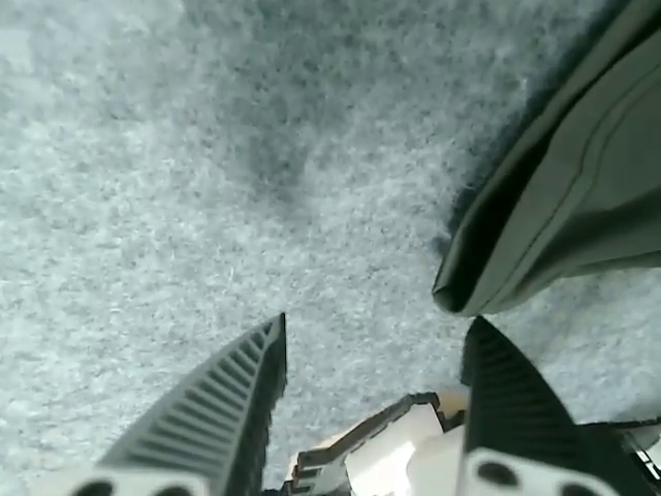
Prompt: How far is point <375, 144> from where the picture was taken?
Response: ~134 mm

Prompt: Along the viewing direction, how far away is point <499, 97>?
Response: ~133 mm

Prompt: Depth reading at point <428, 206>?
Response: ~157 mm

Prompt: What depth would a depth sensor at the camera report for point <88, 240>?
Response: ~136 mm

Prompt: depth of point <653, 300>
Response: ~246 mm

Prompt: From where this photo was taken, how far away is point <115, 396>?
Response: ~197 mm

